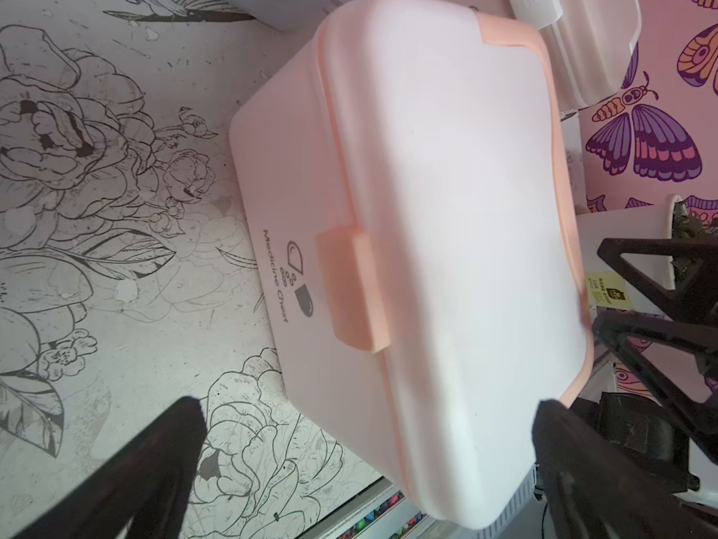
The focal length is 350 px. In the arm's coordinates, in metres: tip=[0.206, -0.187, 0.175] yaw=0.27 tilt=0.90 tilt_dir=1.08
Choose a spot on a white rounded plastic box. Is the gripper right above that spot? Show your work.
White rounded plastic box: at (396, 142)
Where the gripper would land: (197, 335)
Error right in the picture ≈ 0.022 m
Error up in the picture ≈ 0.080 m
Picture right, in the arm's axes = (cos(yaw), sin(yaw)) = (cos(0.27), sin(0.27)) = (0.964, 0.267)
Picture up, in the arm's axes = (-sin(yaw), cos(yaw)) = (-0.267, 0.964)
Move = error right × picture right + error up × picture up = 0.022 × (0.964, 0.267) + 0.080 × (-0.267, 0.964) = (0.000, 0.083) m
New position = tip + move = (0.206, -0.187) + (0.000, 0.083) = (0.206, -0.104) m
Distance to move = √(0.000² + 0.083²) = 0.083 m
Lined up (within 0.02 m)? 0.083 ≥ 0.02, so no
